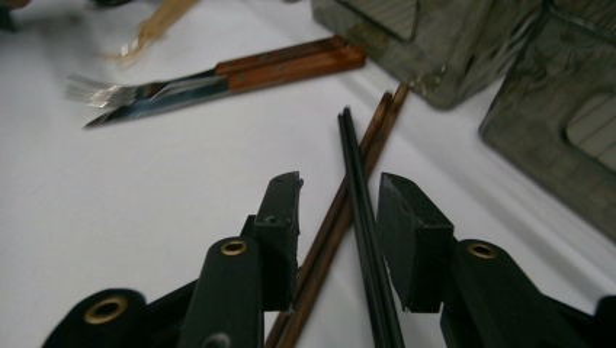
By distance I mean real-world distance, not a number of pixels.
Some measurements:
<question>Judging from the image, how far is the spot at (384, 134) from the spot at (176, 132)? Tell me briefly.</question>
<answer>It's about 13.6 centimetres.</answer>
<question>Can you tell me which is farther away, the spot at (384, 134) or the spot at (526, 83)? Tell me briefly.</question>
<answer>the spot at (384, 134)</answer>
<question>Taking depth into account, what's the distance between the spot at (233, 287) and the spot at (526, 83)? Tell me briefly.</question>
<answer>Approximately 15.1 centimetres.</answer>
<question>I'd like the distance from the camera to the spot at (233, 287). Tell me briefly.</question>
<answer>About 5.7 centimetres from the camera.</answer>
